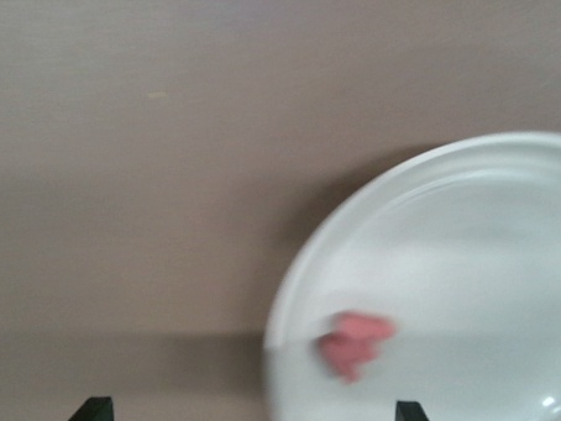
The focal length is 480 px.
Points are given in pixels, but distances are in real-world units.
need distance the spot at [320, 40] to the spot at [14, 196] 0.153 metres
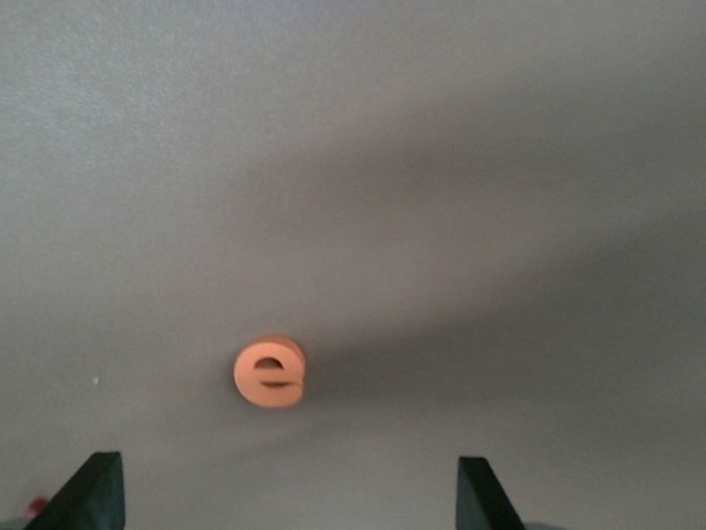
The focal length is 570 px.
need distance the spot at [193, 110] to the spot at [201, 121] 0.004 metres
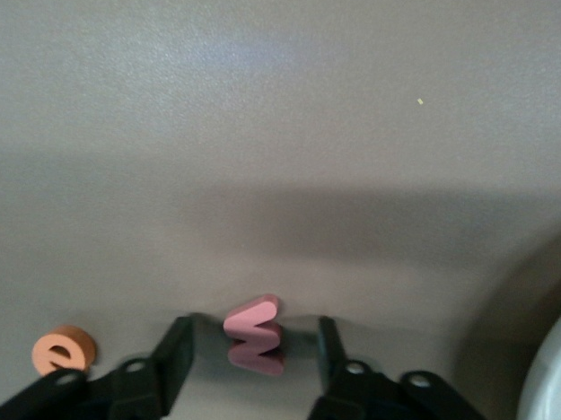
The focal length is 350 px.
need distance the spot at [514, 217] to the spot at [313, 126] 0.091 metres
